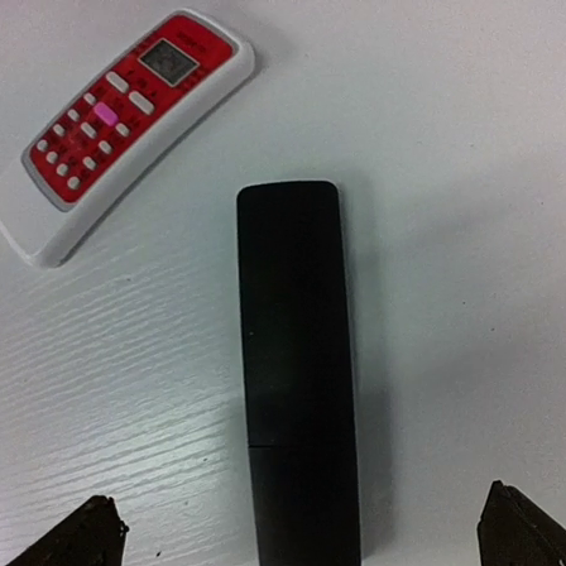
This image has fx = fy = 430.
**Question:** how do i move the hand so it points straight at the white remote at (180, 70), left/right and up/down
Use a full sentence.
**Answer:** The in-plane displacement between the gripper axis and the white remote amounts to 4.9 centimeters left and 10.5 centimeters up.

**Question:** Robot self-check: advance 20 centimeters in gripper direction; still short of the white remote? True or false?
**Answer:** False

